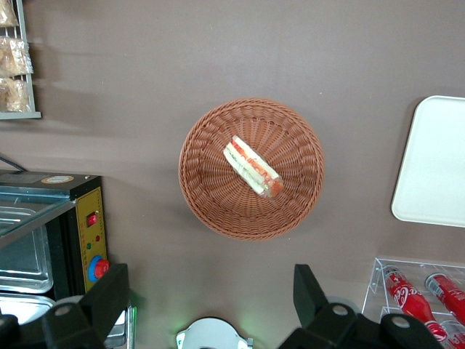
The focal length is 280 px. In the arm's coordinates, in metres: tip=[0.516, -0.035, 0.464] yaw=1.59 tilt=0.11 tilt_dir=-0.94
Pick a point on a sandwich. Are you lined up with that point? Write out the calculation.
Sandwich: at (252, 167)
Where the gripper would land: (245, 159)
Error right in the picture ≈ 0.014 m
Error up in the picture ≈ -0.011 m
Picture right, in the arm's axes = (cos(yaw), sin(yaw)) = (cos(1.59), sin(1.59)) = (-0.019, 1.000)
Picture up, in the arm's axes = (-sin(yaw), cos(yaw)) = (-1.000, -0.019)
Move = error right × picture right + error up × picture up = 0.014 × (-0.019, 1.000) + (-0.011) × (-1.000, -0.019) = (0.011, 0.014) m
New position = tip + move = (0.516, -0.035) + (0.011, 0.014) = (0.527, -0.021) m
Length of the move = √(0.011² + 0.014²) = 0.018 m
Lined up (within 0.02 m)? 0.018 < 0.02, so yes
